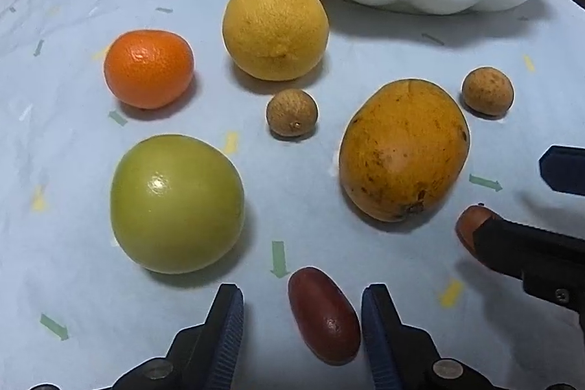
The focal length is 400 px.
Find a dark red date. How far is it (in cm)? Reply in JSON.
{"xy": [324, 325], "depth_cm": 11.8}
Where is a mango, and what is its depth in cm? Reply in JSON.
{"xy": [404, 149], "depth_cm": 13.5}
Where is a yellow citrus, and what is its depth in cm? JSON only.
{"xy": [276, 27], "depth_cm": 17.0}
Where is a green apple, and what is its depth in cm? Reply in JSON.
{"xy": [177, 204], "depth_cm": 11.4}
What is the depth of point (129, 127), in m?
0.188
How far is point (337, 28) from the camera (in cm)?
23.4
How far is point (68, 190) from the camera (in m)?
0.164
